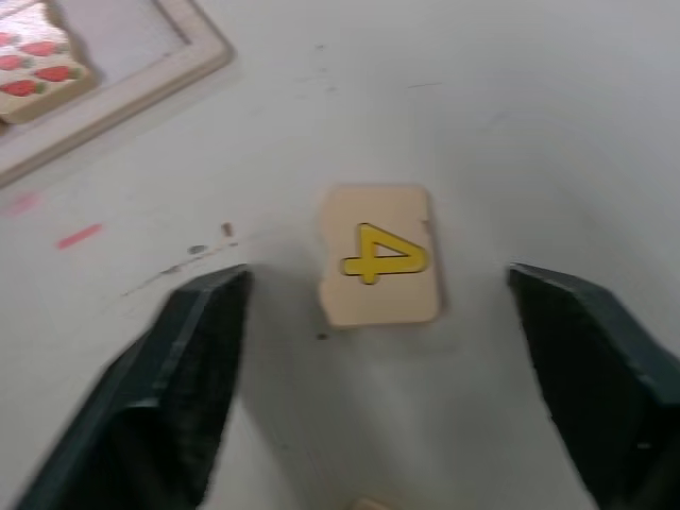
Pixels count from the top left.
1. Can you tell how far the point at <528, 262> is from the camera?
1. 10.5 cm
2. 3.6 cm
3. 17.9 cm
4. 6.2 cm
1.
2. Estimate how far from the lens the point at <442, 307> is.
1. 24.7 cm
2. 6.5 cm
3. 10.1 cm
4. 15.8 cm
3.
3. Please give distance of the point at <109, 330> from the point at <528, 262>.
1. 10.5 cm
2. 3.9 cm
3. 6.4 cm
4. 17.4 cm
1.
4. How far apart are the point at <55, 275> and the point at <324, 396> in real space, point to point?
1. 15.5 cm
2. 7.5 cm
2.
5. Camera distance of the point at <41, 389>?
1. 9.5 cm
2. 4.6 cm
1.
